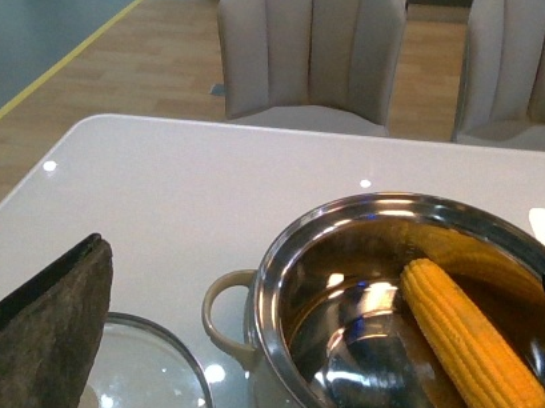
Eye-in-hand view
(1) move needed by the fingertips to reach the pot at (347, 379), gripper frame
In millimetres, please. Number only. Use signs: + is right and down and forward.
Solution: +46, +303, +194
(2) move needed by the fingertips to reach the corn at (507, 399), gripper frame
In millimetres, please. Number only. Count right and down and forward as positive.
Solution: +140, +246, +137
